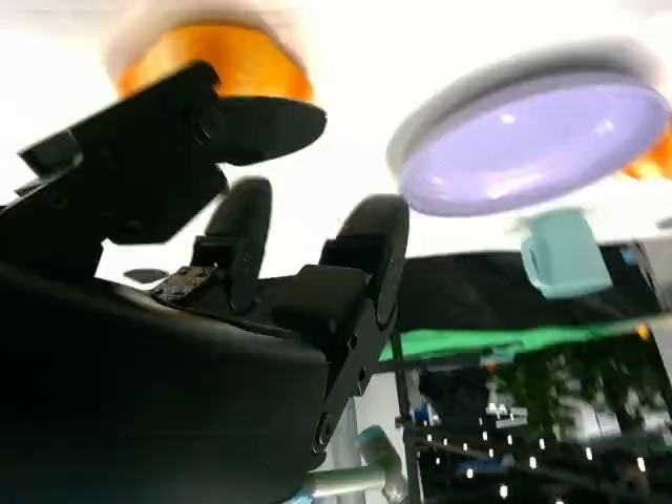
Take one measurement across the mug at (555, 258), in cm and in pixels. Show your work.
Actual size ≈ 8.8 cm
Edge pixels: (526, 270), (596, 242)
Size in the image = √((596 − 526)² + (270 − 242)²) = 75 px
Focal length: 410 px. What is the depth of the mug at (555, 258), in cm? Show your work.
Depth = focal length × actual size / size in the image = 410 × 8.8 / 75 = 48.1 cm
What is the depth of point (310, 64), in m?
0.221
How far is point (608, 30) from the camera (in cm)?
22.6
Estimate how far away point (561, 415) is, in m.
3.884
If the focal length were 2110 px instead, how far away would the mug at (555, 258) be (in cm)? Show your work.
Depth = focal length × actual size / size in the image = 2110 × 8.8 / 75 = 247.6 cm
